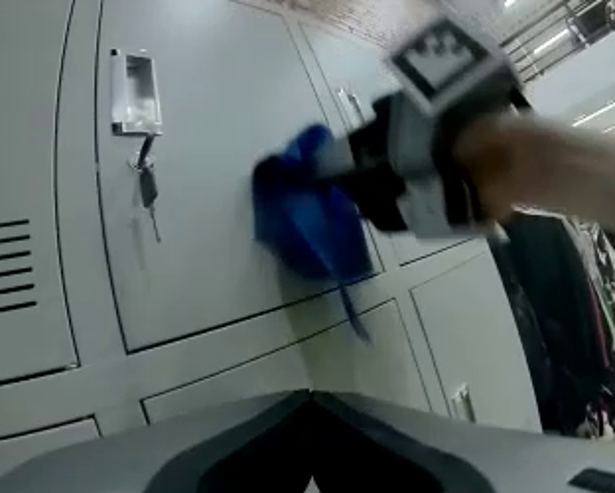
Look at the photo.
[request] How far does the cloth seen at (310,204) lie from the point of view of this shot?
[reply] Looks like 26 centimeters.
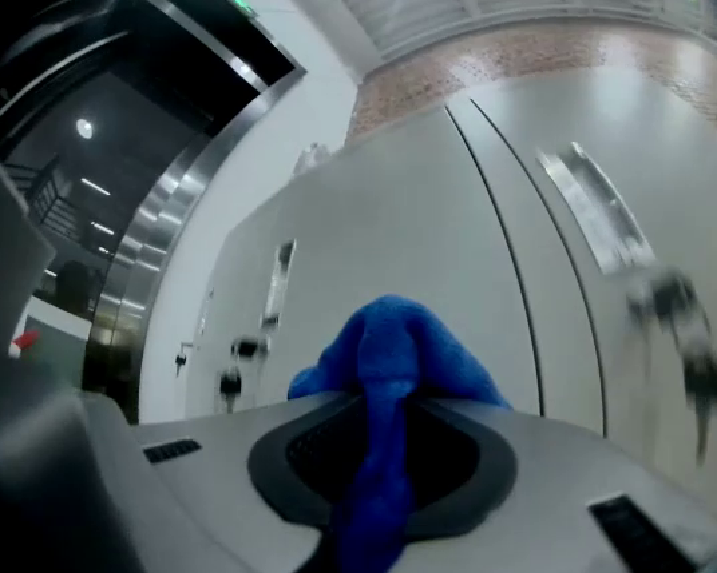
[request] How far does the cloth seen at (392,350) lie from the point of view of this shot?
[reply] Looks like 9 centimeters.
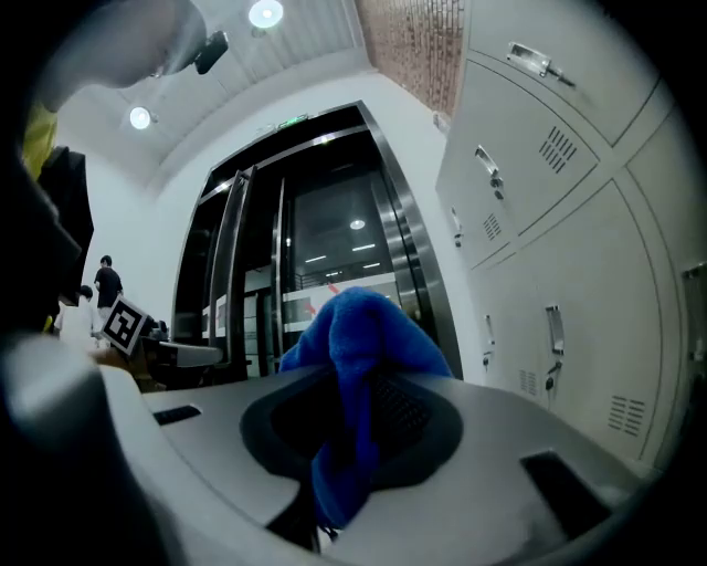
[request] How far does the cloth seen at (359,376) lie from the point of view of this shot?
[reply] Looks like 9 centimeters.
